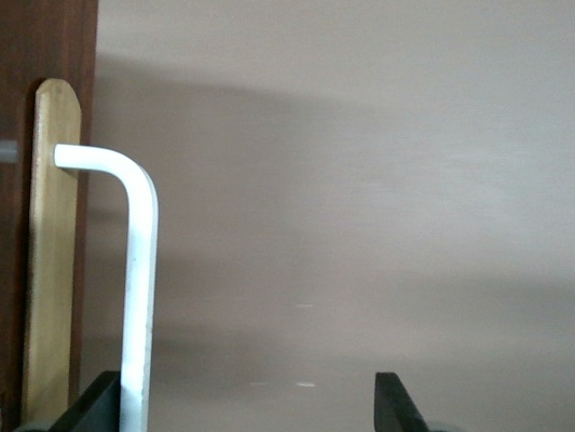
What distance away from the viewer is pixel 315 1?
0.282m

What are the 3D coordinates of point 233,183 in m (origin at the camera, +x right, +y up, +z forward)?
(-0.036, 0.022, 0.279)

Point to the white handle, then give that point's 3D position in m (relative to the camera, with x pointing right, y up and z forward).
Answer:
[140, 296], at (-0.047, -0.026, 0.132)

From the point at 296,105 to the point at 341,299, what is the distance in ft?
0.437

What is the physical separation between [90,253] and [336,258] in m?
0.164

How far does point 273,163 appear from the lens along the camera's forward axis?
0.280 metres

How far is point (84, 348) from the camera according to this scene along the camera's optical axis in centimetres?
27.3

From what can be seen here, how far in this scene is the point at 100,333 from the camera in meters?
0.274

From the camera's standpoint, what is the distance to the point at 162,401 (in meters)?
0.275

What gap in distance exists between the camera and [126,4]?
0.277 meters

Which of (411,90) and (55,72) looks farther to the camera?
(411,90)

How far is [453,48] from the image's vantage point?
11.25 inches

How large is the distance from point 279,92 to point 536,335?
0.789 ft

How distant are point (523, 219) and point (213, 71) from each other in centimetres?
23.1

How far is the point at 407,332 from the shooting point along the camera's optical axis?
11.11 inches

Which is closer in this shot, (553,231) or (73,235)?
(73,235)

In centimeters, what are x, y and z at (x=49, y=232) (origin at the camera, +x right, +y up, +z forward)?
(-7.7, -0.5, 13.2)

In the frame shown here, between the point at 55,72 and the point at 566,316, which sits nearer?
the point at 55,72
